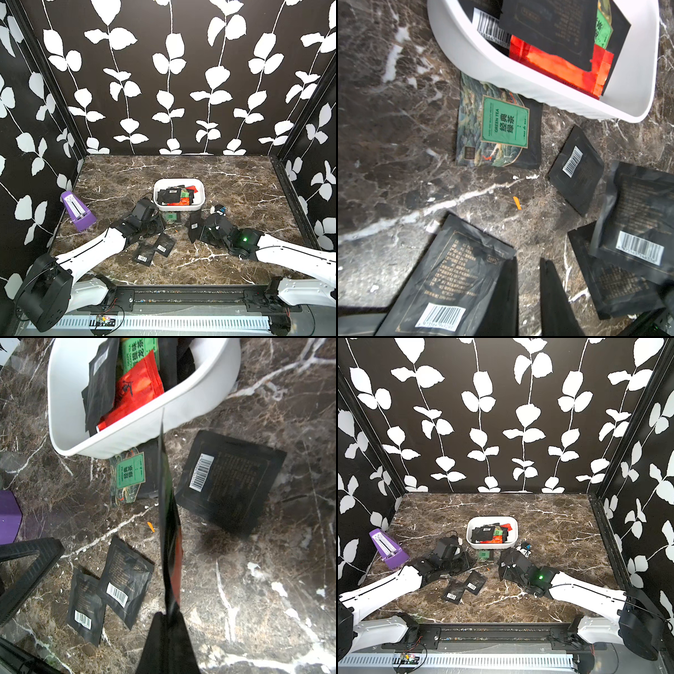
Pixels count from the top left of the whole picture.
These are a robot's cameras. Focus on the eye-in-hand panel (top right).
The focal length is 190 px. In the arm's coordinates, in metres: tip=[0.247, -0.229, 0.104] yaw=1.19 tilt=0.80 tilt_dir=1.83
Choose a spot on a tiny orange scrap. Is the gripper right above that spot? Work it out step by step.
Tiny orange scrap: pixel (516, 203)
Going straight down, the gripper lands at: (469, 222)
Gap right in the image ≈ 0.050 m
Gap up in the image ≈ 0.008 m
Image right, in the arm's axes = (cos(yaw), sin(yaw)) = (cos(1.19), sin(1.19)) = (0.372, 0.928)
Image up, in the arm's axes = (-sin(yaw), cos(yaw)) = (-0.928, 0.372)
Move = gap right × image right + gap up × image up = 0.050 × (0.372, 0.928) + 0.008 × (-0.928, 0.372) = (0.011, 0.049) m
Target = tip + move = (0.247, -0.229) + (0.011, 0.049) = (0.258, -0.180) m
Length of the move = √(0.011² + 0.049²) = 0.050 m
Lined up (within 0.02 m)? 0.050 ≥ 0.02, so no
